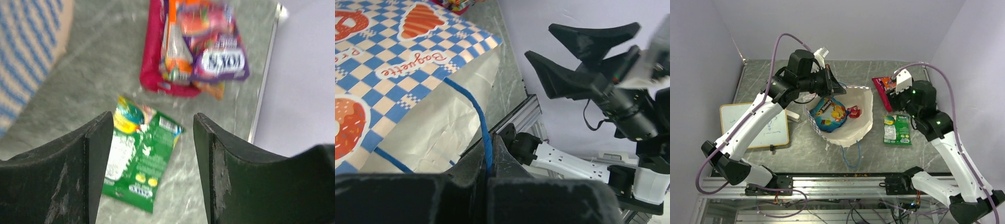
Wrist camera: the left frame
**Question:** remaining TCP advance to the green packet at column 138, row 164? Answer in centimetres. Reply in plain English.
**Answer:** Along the tool axis, the green packet at column 138, row 164 sits beyond the tool tip by 5.2 cm.

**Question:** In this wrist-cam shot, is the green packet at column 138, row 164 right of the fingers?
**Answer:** No.

